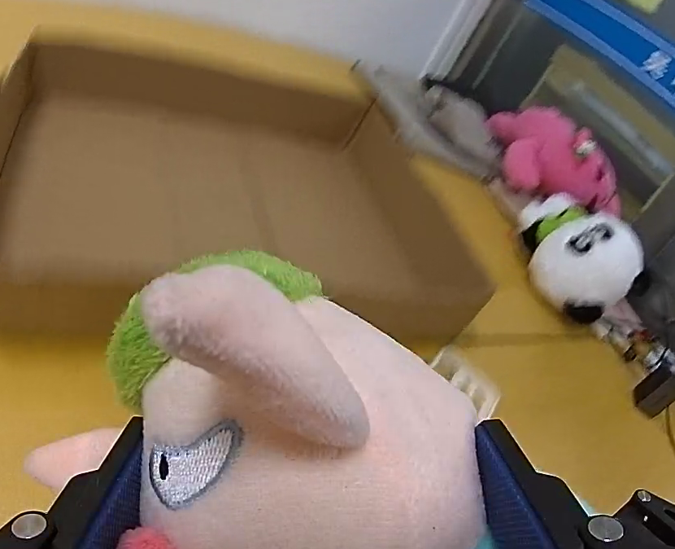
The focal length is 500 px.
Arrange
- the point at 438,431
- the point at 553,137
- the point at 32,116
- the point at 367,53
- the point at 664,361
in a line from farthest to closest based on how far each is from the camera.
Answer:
the point at 367,53 → the point at 553,137 → the point at 664,361 → the point at 32,116 → the point at 438,431

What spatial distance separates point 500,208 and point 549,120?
20.6cm

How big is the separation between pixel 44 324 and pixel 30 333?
23 millimetres

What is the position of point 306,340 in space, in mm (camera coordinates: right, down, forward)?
(-5, 11, 86)

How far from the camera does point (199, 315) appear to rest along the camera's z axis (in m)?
0.075

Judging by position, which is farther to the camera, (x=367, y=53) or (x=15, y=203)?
(x=367, y=53)

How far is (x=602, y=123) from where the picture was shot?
36.24 inches

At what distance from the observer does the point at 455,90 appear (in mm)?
1050

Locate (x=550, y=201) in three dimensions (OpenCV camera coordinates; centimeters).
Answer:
(32.9, -11.3, 72.0)

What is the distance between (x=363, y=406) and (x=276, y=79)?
559 millimetres

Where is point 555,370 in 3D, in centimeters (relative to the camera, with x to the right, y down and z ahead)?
(26.1, 11.2, 55.1)

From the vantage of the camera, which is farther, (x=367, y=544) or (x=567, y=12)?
(x=567, y=12)

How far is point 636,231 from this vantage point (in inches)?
33.63

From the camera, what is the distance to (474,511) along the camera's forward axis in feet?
0.312

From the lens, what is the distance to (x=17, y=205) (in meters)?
0.356

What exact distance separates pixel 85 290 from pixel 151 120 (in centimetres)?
33.3

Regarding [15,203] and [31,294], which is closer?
[31,294]

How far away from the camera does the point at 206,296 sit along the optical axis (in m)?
0.076

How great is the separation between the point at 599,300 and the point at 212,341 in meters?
0.641

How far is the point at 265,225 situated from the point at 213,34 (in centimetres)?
58.2

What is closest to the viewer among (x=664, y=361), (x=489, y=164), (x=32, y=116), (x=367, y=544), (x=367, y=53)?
(x=367, y=544)

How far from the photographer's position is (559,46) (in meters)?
0.997

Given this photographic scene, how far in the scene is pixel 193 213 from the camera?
1.487 feet
